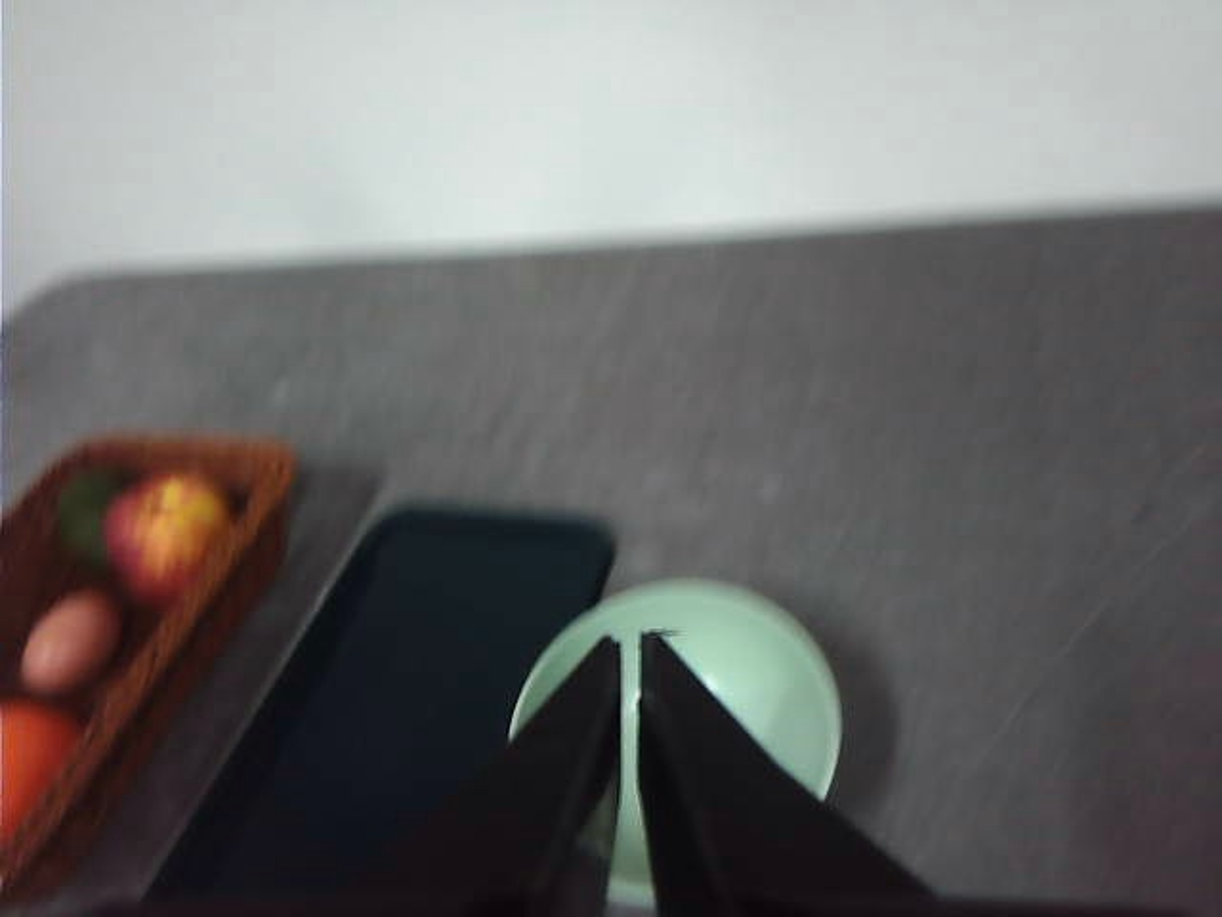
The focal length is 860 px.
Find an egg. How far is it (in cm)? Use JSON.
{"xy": [73, 640], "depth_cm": 47.9}
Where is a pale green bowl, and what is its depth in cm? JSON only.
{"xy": [745, 648], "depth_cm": 39.5}
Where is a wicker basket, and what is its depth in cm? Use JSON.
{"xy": [172, 644], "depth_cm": 43.8}
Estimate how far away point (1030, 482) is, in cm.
46.3
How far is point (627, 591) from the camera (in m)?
0.47
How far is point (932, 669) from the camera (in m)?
0.40
